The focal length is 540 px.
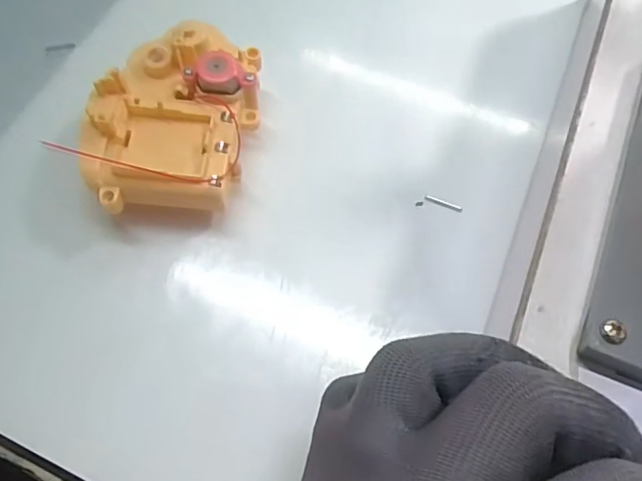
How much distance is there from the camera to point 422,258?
25.0 cm

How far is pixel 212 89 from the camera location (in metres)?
0.25

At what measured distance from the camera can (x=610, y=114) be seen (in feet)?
0.62

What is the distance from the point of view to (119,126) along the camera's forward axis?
0.24 metres

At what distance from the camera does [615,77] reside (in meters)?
0.20

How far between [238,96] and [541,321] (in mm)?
166

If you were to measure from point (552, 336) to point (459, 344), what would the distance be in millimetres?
37

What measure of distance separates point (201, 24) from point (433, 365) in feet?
0.67

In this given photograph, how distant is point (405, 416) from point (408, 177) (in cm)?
15.5

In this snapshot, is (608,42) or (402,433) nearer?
(402,433)

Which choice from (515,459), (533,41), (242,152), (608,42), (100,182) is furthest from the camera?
(533,41)

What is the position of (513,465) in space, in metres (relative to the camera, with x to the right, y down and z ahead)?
(0.041, 0.048, 0.114)

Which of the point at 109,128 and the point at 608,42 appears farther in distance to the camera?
the point at 109,128

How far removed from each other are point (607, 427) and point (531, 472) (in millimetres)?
21

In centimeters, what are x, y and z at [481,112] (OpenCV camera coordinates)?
(8.3, -6.6, 28.1)

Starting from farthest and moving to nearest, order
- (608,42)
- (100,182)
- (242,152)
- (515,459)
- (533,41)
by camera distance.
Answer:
(533,41) > (242,152) > (100,182) > (608,42) > (515,459)

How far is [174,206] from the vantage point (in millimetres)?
246

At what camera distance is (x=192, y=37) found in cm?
25.7

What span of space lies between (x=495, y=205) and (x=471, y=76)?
81 millimetres

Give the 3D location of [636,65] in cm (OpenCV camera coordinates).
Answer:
(11.6, -6.4, 19.9)

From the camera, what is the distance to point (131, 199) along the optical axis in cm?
24.1

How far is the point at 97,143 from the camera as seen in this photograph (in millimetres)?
236

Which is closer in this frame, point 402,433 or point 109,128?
point 402,433
